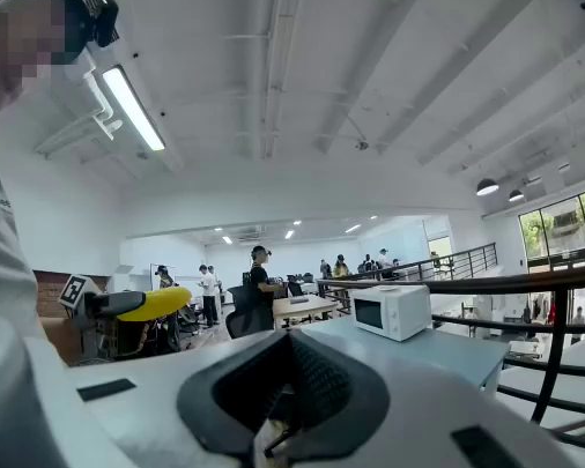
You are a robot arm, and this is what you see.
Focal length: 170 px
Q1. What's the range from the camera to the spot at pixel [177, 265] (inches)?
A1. About 170.4in.

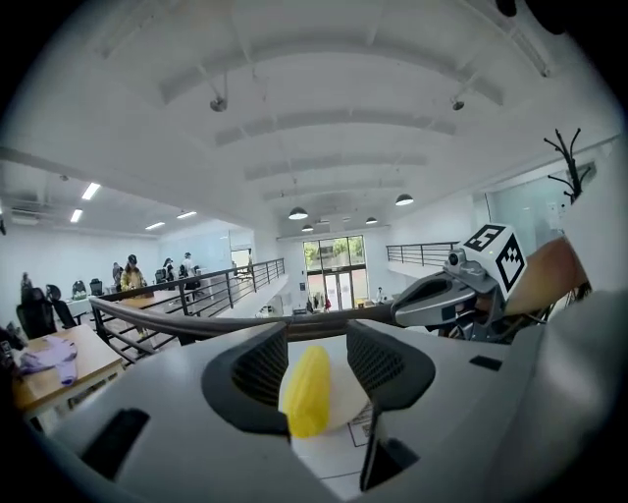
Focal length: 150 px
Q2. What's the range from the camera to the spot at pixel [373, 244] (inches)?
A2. About 292.9in.

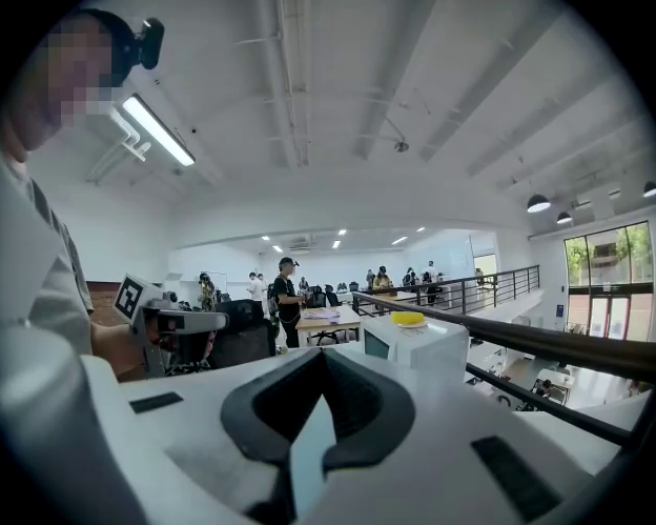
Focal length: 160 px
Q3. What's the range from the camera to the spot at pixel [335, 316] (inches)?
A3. About 80.9in.

